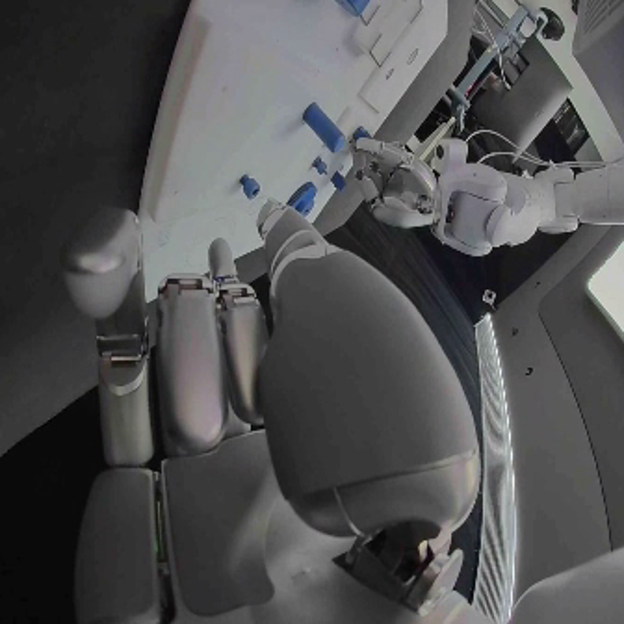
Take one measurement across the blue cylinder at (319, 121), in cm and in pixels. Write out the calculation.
Real span ~ 3.9 cm
Edges: (307, 107), (340, 147)
Span in pixels = sqrt((340 - 307)**2 + (147 - 107)**2) = 52 px
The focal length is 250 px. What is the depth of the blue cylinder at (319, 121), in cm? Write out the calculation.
Distance = focal length * real span / span in pixels = 250 * 3.9 / 52 = 18.8 cm
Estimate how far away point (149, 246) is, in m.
0.179
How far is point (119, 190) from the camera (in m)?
0.132
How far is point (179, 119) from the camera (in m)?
0.109
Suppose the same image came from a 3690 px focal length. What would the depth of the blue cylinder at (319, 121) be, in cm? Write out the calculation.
Distance = focal length * real span / span in pixels = 3690 * 3.9 / 52 = 276.8 cm
